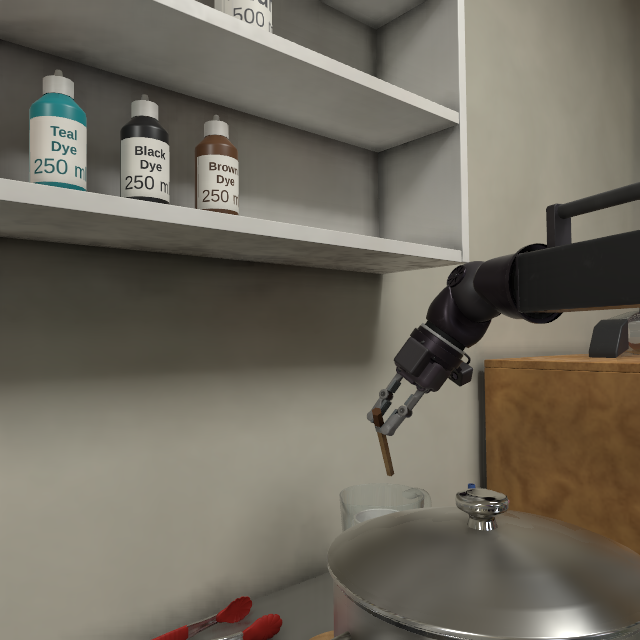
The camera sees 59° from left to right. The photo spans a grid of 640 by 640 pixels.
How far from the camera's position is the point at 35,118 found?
54.0 centimetres

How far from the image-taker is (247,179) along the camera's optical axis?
80.8 cm

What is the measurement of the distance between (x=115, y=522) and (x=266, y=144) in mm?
552

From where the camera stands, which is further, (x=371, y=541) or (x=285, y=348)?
(x=285, y=348)

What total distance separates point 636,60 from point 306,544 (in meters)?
1.84

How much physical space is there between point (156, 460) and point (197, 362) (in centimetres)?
13.5

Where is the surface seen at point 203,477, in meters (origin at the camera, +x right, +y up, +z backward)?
(-0.156, -0.212, -0.757)

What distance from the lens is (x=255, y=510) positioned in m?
0.81

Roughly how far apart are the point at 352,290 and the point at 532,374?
16.04 inches

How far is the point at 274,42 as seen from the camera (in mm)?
634

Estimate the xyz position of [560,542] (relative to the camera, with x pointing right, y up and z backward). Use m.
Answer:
(0.177, -0.164, -0.416)

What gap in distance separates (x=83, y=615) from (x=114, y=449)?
0.19 meters

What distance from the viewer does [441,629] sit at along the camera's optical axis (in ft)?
1.09

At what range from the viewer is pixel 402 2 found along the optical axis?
0.92m

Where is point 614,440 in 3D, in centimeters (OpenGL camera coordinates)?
(50.6, -20.7, -96.8)

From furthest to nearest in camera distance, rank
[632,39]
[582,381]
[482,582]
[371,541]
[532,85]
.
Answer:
[632,39] → [532,85] → [582,381] → [371,541] → [482,582]

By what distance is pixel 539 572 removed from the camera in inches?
14.60

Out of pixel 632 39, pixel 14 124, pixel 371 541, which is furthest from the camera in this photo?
pixel 632 39

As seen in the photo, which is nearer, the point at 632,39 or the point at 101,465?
the point at 101,465

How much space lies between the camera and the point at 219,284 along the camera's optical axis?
2.569 ft

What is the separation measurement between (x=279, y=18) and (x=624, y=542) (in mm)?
1018

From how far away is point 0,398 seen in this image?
0.60 metres

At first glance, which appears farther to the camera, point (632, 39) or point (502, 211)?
point (632, 39)
